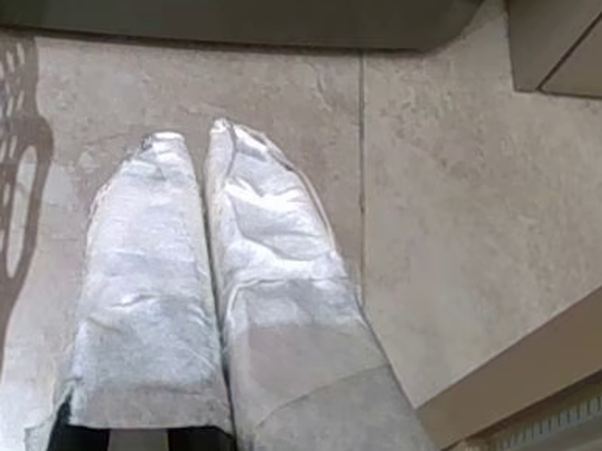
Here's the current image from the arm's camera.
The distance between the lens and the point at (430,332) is 0.844 metres.
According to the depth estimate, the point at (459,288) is 0.863 metres from the camera.
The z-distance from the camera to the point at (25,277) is 0.791 metres.
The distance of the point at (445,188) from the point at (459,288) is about 0.089 metres.
